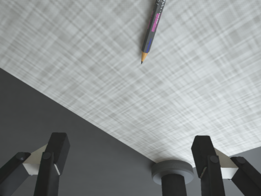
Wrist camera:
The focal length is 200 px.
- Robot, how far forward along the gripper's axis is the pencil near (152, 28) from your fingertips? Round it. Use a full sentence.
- Along where the gripper points, the separation between its tips and the pencil near (152, 28) is 11 cm.
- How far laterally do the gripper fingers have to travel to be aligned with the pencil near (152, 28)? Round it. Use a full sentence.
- Measured sideways from the fingers, the position of the pencil near (152, 28) is 2 cm to the right.
